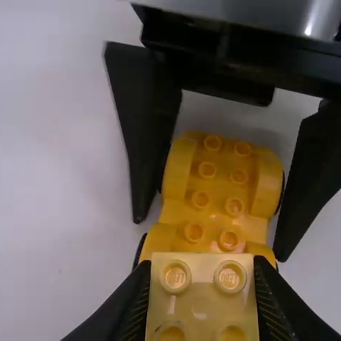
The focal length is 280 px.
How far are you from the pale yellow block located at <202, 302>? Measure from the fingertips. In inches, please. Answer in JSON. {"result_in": 0.6}
